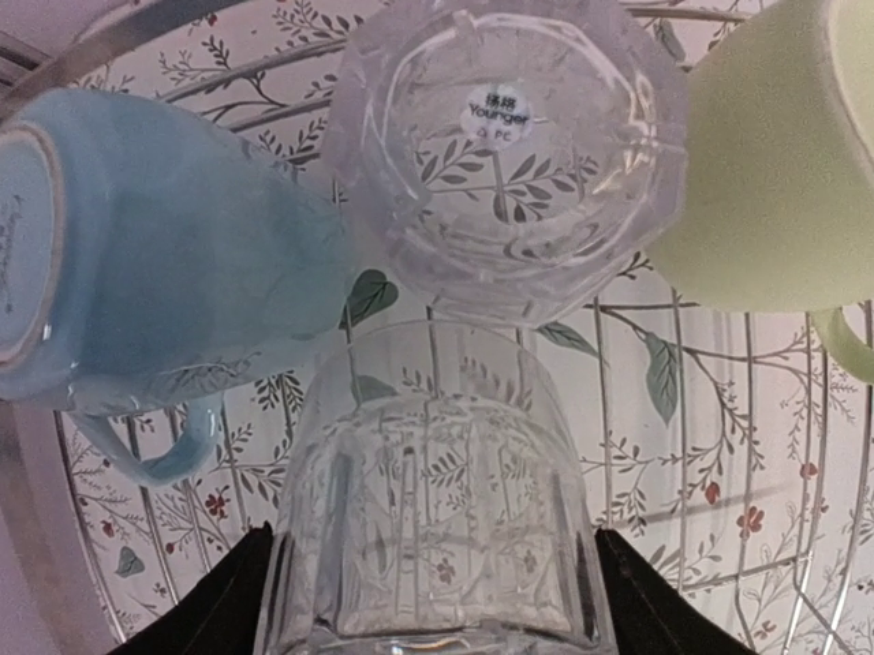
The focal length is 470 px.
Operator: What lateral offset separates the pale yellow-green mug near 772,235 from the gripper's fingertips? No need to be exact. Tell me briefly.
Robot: Should be 7 centimetres right.
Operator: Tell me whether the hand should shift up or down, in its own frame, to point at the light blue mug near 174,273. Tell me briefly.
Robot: The gripper should go up.
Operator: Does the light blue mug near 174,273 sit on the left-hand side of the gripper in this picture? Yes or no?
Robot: Yes
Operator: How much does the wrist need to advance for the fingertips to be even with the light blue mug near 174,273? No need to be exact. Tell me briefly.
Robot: 1 centimetre in the pointing direction.
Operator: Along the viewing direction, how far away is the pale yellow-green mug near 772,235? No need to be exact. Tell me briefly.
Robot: Around 8 centimetres.
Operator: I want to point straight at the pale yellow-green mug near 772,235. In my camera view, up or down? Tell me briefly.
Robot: Needs to go up.
